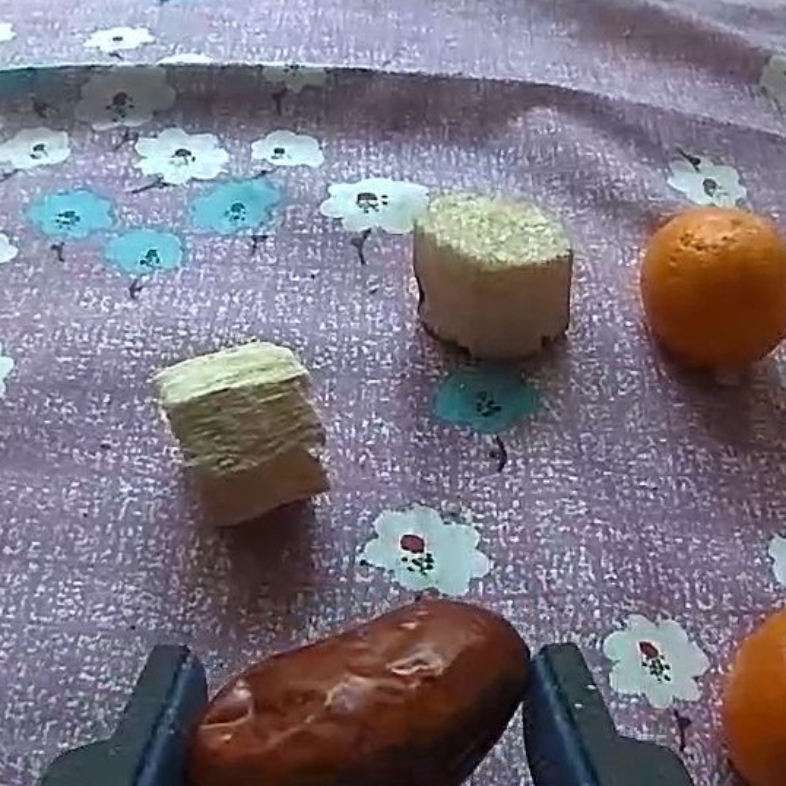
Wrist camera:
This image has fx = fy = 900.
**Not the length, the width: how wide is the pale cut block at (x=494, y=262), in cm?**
3.1 centimeters

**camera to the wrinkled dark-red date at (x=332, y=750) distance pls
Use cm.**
9.7 centimeters

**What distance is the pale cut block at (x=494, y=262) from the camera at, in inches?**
6.7 inches

